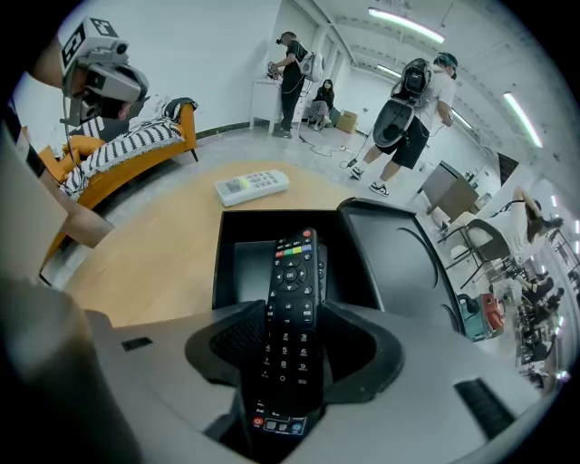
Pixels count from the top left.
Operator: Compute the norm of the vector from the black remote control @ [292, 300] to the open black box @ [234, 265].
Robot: 8.3 cm
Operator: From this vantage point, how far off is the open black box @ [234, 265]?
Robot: 14.7 cm
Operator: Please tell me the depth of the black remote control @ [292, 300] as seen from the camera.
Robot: 9.8 cm
